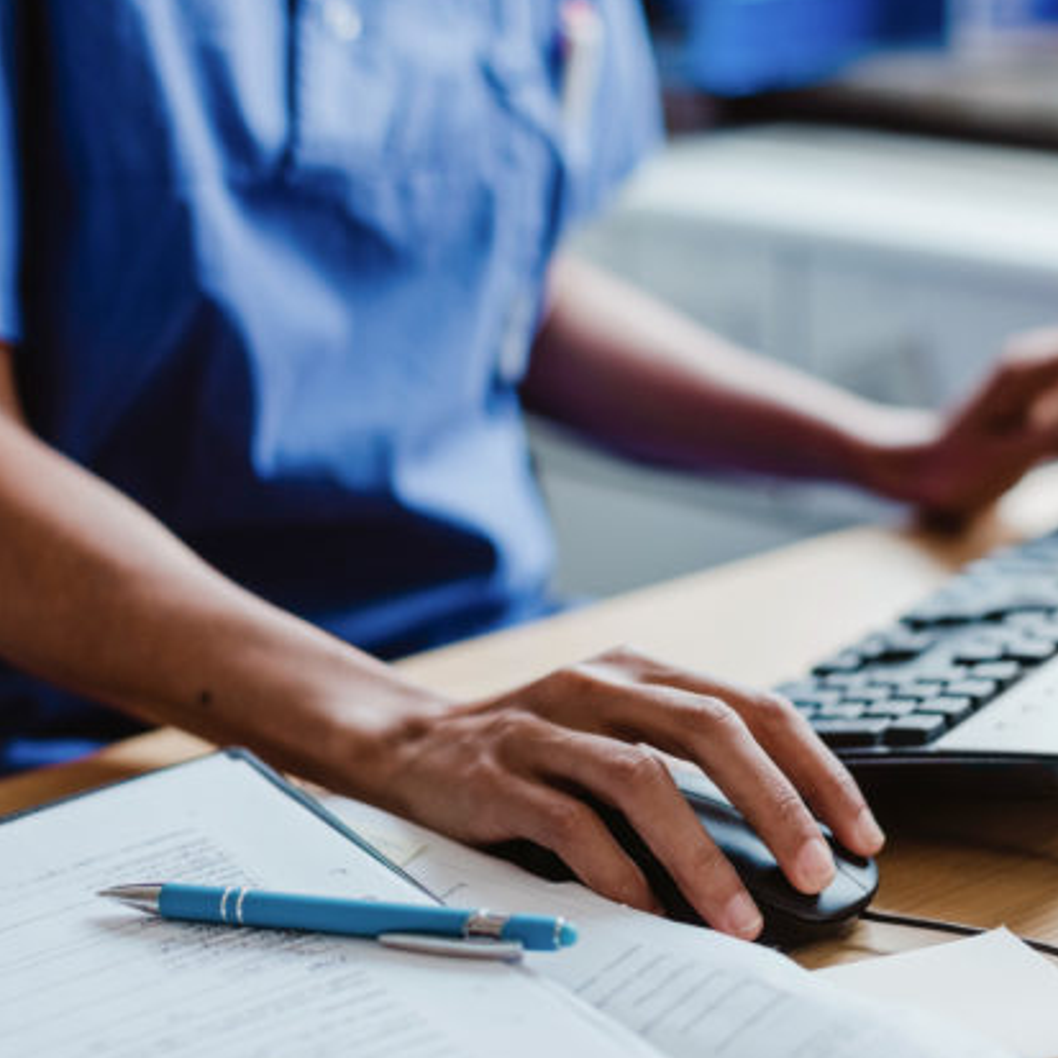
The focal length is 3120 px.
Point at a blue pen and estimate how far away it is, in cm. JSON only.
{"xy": [349, 918], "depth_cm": 91.8}
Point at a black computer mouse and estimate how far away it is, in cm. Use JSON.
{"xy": [746, 859], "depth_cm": 97.2}
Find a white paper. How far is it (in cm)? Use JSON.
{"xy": [1002, 1005], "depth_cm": 92.3}
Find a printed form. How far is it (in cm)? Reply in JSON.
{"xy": [759, 1036], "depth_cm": 88.3}
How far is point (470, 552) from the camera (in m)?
1.484
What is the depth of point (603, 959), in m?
0.928
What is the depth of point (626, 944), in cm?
93.6
